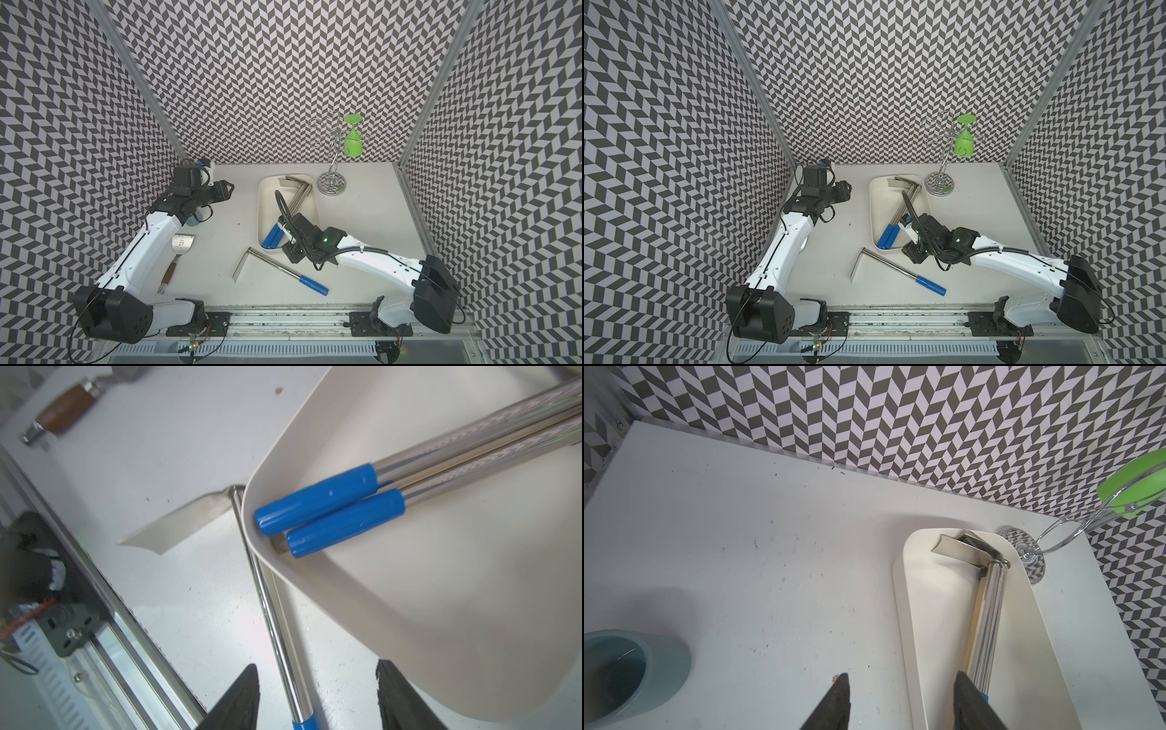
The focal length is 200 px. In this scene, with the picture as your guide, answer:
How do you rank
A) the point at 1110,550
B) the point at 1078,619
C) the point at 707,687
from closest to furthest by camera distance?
the point at 707,687, the point at 1078,619, the point at 1110,550

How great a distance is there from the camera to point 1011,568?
0.427 metres

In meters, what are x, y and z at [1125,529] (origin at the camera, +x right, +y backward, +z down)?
(0.755, -0.643, -0.088)

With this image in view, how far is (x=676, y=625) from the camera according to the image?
0.874 ft

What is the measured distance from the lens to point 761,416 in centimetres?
38.1

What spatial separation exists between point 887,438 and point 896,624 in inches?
13.98

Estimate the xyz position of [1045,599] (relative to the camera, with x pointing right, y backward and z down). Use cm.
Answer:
(40.3, -51.8, 10.0)

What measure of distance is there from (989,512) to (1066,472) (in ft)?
0.695

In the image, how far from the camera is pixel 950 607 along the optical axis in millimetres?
410

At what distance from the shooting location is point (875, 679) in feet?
1.042

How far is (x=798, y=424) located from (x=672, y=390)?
0.193 m

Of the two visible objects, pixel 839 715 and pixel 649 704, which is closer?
pixel 839 715

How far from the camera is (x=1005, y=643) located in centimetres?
41.9

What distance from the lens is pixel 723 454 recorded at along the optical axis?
0.379m

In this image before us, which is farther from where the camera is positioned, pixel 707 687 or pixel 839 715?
pixel 707 687

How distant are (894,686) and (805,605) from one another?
0.186 m

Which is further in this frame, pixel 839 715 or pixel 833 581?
pixel 833 581

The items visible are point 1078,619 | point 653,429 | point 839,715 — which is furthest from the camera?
point 1078,619

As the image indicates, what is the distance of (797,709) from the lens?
0.903 ft

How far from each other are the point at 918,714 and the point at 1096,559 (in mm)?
821

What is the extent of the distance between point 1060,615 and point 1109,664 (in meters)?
0.157

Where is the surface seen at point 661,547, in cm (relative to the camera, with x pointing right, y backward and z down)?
(-32.5, -29.3, -1.4)

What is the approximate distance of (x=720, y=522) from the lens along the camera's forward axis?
33.2cm
